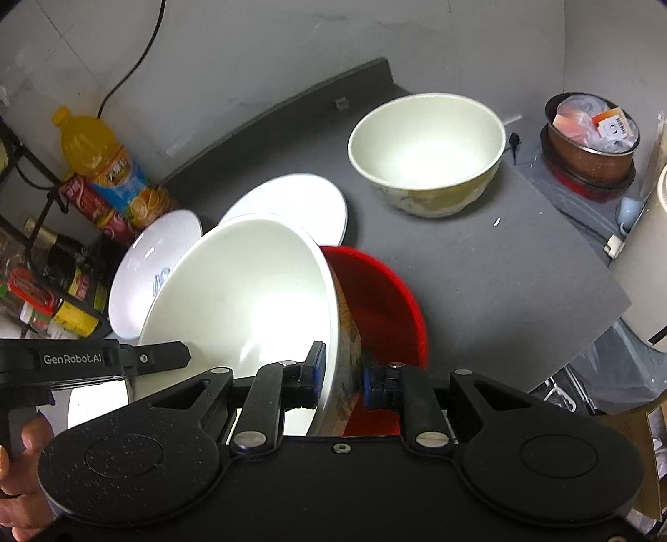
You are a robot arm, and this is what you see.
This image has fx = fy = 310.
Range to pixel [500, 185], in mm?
Approx. 282 mm.
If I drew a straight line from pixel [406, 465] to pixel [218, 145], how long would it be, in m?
Approx. 0.501 m.
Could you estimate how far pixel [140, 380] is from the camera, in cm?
Approx. 14.2 cm.
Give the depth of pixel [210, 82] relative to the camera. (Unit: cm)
Approx. 36.2 cm.
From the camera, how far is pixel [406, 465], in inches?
Approx. 1.9 in.
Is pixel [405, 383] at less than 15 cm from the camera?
Yes.
